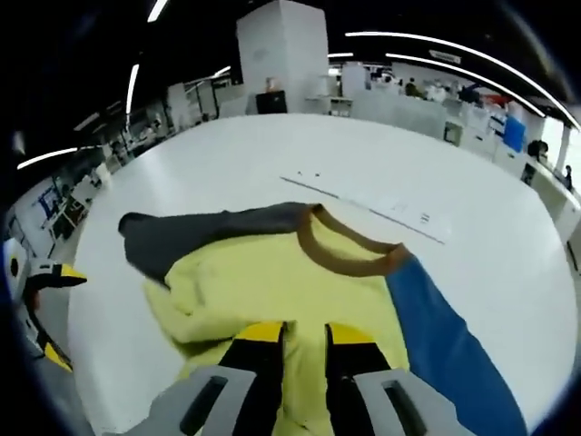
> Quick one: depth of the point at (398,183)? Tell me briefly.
It's about 31.1 centimeters away.
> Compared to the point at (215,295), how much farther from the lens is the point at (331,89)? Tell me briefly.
Approximately 183.2 centimeters.
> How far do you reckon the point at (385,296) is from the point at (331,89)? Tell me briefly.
268.6 centimeters or so.
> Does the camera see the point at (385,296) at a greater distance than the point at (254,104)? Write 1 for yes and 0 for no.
0
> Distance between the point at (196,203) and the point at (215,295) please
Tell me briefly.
Approximately 22.9 centimeters.
